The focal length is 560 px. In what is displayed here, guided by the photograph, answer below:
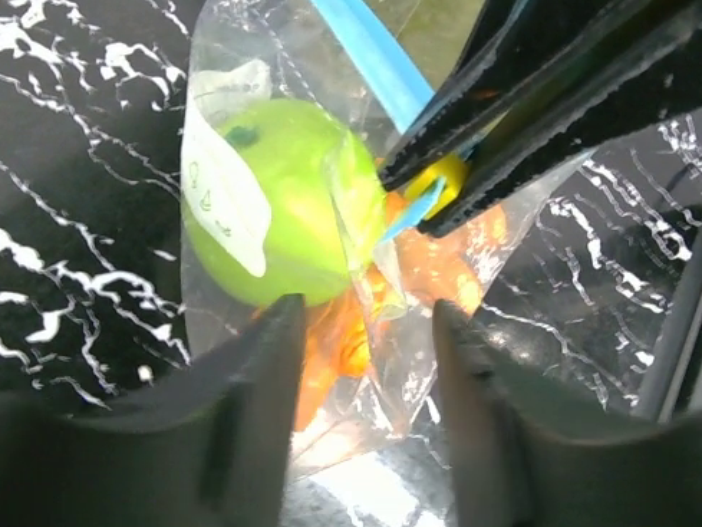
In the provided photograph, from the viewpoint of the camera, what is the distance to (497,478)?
8.4cm

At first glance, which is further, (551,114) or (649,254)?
(649,254)

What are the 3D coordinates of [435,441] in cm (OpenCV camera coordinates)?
(4.8, 10.0, 31.5)

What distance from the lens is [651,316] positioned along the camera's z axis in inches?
15.82

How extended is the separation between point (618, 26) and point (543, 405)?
5.7cm

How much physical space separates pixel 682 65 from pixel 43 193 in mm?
283

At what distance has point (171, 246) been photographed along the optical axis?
0.293 metres

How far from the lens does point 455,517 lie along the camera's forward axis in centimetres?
30.7

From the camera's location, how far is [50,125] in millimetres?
288

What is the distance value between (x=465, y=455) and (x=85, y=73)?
28.9cm

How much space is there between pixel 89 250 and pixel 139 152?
0.059 metres

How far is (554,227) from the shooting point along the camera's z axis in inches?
15.44

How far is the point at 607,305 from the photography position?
0.390m

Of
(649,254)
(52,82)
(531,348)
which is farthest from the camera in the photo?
(649,254)

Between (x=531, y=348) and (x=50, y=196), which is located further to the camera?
(x=531, y=348)

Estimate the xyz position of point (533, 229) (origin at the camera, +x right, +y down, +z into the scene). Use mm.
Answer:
(127, -24, 384)

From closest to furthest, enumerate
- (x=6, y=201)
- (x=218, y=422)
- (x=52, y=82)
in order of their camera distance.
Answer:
1. (x=218, y=422)
2. (x=6, y=201)
3. (x=52, y=82)

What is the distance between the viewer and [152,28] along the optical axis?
32.3cm

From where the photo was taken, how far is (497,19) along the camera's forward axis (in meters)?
0.112

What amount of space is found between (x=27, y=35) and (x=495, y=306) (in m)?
0.308

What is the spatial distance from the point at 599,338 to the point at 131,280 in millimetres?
299

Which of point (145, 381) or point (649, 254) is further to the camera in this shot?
point (649, 254)

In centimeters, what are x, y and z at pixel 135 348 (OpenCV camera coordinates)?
(-10.3, 4.0, 27.4)
